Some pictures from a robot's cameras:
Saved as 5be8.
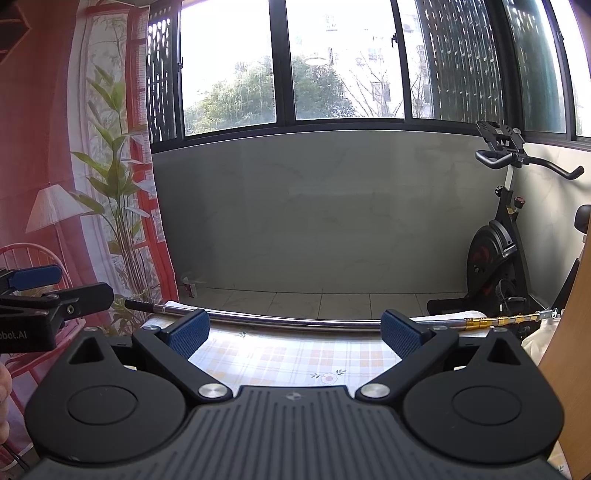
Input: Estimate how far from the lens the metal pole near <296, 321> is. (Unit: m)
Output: 0.63 metres.
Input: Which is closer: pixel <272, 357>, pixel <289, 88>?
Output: Pixel <272, 357>.
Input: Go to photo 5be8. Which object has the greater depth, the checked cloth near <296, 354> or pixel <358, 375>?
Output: The checked cloth near <296, 354>.
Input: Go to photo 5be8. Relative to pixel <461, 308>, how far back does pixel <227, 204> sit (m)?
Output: 0.31 metres.
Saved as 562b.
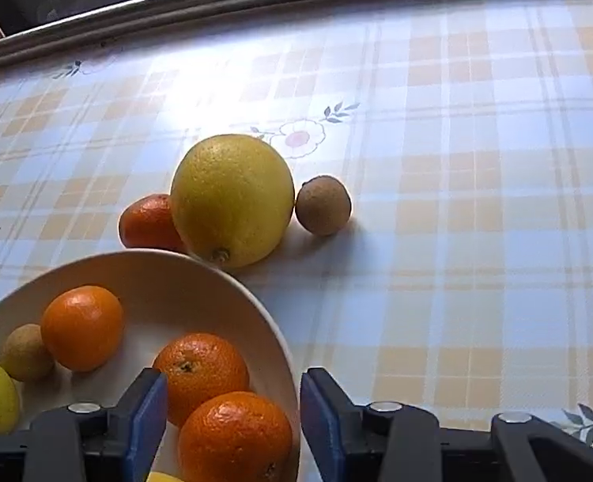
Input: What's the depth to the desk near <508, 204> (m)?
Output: 0.25 metres.
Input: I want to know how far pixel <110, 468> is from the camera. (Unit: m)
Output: 0.09 metres.
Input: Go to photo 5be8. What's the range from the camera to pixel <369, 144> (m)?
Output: 1.36 metres.
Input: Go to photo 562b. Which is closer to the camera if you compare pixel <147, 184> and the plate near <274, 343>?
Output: The plate near <274, 343>.
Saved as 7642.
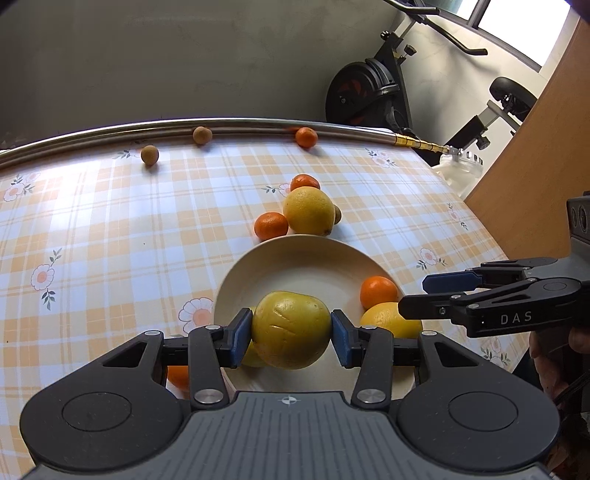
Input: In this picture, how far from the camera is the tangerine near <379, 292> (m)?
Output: 0.25 metres.
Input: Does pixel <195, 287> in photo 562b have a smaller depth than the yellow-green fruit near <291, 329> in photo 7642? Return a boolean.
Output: False
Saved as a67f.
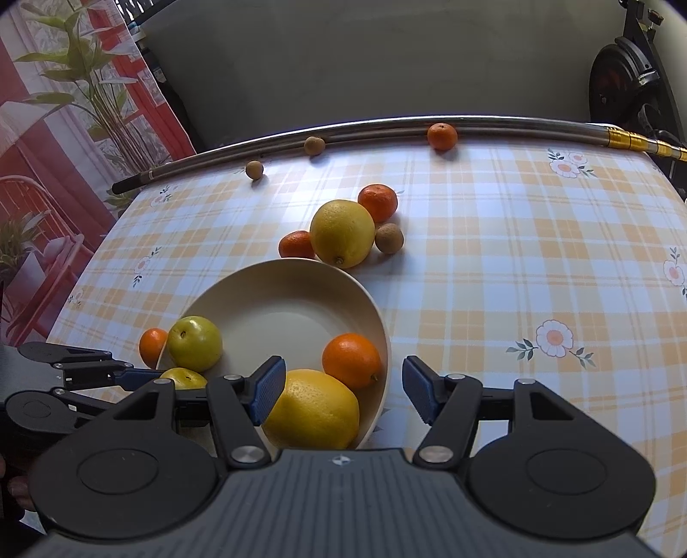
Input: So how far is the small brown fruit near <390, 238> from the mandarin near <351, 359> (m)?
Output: 0.12 metres.
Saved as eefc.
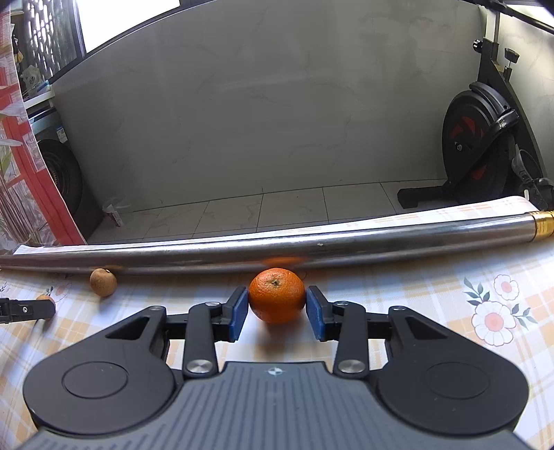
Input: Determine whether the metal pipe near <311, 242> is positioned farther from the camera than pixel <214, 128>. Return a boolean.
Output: False
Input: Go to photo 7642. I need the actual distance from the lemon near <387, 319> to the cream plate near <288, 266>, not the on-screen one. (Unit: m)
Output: 0.11 metres.
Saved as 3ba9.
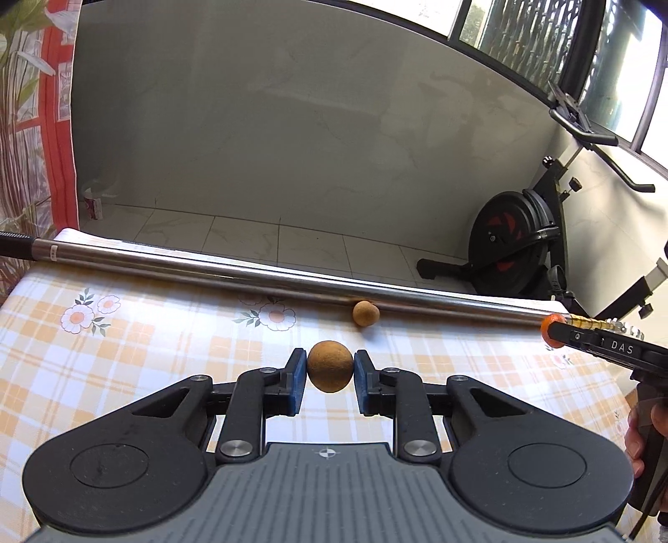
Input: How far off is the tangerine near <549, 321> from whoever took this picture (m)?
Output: 0.25 metres.
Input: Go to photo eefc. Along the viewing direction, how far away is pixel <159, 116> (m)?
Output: 1.06 metres.
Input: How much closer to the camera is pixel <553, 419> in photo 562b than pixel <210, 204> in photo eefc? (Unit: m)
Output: 1.11 metres.
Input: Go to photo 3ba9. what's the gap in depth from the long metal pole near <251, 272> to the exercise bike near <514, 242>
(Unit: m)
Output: 0.76 metres.
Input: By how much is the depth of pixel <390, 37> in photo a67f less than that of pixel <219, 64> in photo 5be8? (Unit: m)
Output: 0.48 metres.
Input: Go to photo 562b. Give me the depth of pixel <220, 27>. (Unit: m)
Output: 0.42 metres.
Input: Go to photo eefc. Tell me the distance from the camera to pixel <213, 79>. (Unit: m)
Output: 0.95 metres.
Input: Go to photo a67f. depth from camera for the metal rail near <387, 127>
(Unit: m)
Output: 0.39 metres.
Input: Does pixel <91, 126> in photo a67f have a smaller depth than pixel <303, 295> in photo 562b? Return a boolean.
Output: False
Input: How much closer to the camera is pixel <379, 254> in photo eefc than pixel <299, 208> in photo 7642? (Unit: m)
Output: 0.10 metres.
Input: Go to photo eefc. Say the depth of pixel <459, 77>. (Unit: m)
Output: 0.81 metres.
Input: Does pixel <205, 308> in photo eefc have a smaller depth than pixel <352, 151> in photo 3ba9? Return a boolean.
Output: True
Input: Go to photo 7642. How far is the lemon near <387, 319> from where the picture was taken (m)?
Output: 0.22 metres.
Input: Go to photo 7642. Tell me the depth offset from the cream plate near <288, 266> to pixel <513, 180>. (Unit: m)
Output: 0.15 metres.
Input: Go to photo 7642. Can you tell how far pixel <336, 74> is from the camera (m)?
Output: 1.36 metres.
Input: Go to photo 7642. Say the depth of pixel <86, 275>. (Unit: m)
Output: 0.21 metres.
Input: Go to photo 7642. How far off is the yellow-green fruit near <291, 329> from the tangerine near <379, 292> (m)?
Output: 0.15 metres.
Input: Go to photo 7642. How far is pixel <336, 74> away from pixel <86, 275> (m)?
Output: 1.61 metres.
